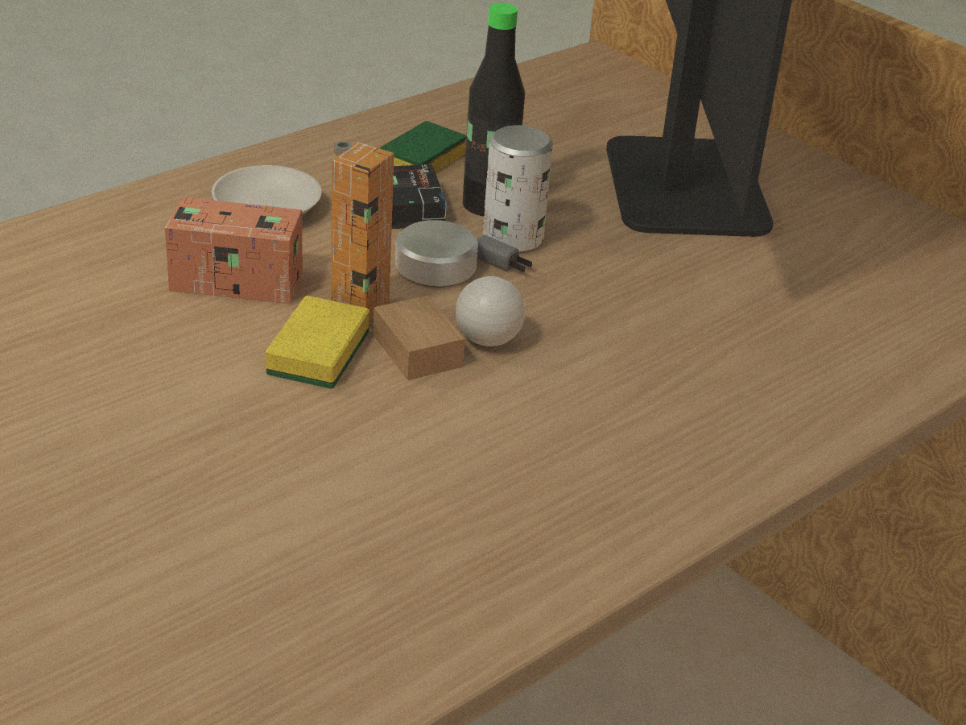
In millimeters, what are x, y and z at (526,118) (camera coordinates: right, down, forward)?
(55, -303, 1888)

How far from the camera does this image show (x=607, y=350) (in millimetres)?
1483

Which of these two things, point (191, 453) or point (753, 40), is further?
point (753, 40)

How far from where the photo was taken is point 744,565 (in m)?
2.244

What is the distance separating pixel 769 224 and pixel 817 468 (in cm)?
41.8

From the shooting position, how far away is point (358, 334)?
1.446m

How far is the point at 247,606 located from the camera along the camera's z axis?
116.7 cm

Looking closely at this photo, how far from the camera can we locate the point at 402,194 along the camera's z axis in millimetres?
1648

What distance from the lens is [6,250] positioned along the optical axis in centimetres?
156.3

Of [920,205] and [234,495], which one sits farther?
[920,205]

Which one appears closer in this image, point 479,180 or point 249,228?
point 249,228

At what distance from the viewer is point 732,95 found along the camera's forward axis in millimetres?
1525

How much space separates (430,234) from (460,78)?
2.122 m

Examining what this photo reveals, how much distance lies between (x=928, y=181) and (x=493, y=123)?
528mm

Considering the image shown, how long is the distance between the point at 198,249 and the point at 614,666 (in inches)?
36.49

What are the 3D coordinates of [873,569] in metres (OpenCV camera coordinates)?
(0.525, 0.278, 2.044)

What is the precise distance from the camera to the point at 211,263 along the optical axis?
149.6 cm
